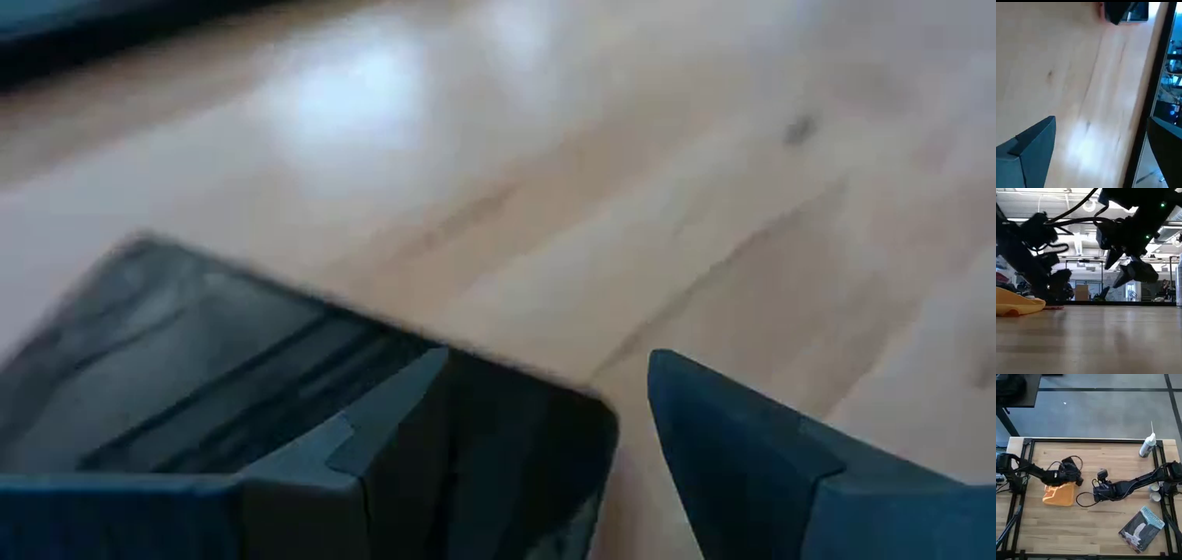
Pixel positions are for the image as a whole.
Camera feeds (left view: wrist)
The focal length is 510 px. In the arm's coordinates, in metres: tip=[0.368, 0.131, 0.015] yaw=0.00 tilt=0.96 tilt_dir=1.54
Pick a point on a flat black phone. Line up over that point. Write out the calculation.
Flat black phone: pixel (235, 391)
Spot straight below the gripper: (538, 409)
Offset right in the image ≈ -0.075 m
Offset up in the image ≈ 0.002 m
Image right, in the arm's axes = (cos(yaw), sin(yaw)) = (cos(0.00), sin(0.00)) = (1.000, 0.000)
Image up, in the arm's axes = (-sin(yaw), cos(yaw)) = (0.000, 1.000)
Move = offset right × image right + offset up × image up = -0.075 × (1.000, 0.000) + 0.002 × (0.000, 1.000) = (-0.075, 0.002) m
Target = tip + move = (0.368, 0.131) + (-0.075, 0.002) = (0.293, 0.133) m
Length of the move = √((-0.075)² + 0.002²) = 0.075 m
Lined up before moving (within 0.02 m)? 0.075 ≥ 0.02, so no
